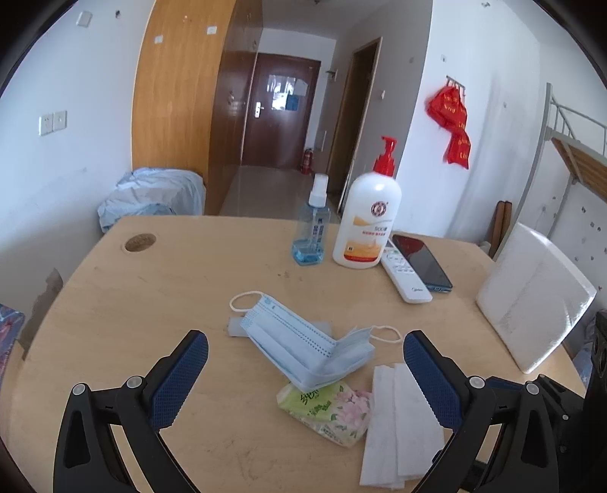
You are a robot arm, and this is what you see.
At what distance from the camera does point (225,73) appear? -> 115.4 cm
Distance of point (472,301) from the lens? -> 33.6 cm
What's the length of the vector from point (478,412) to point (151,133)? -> 173.5 cm
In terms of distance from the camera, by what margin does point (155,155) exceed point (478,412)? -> 114.7 cm
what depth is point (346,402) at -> 16.3 cm
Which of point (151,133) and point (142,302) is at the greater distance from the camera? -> point (151,133)
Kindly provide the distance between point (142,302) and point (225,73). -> 170.4 cm
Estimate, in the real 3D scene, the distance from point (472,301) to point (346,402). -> 31.9 cm
